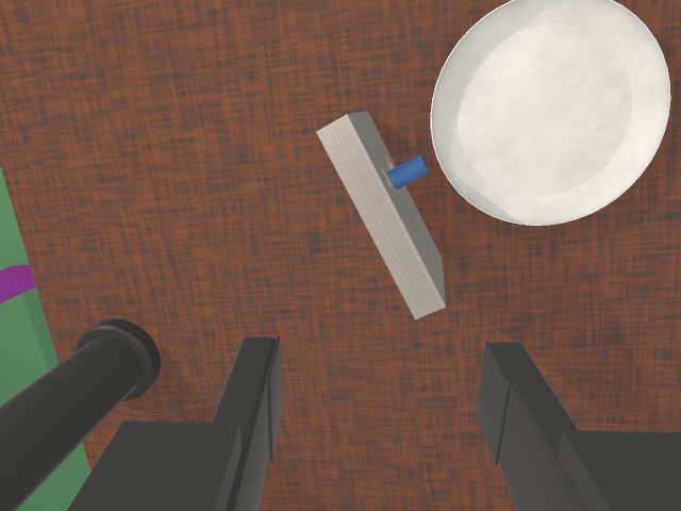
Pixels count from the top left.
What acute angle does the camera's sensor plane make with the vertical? 71°
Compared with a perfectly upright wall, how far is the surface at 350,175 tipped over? 90°
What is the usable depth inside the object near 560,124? 13 millimetres
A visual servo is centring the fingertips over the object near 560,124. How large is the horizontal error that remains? 112 millimetres
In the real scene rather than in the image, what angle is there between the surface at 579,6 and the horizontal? 27°
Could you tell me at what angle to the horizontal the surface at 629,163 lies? 26°
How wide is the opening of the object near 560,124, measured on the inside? 178 millimetres
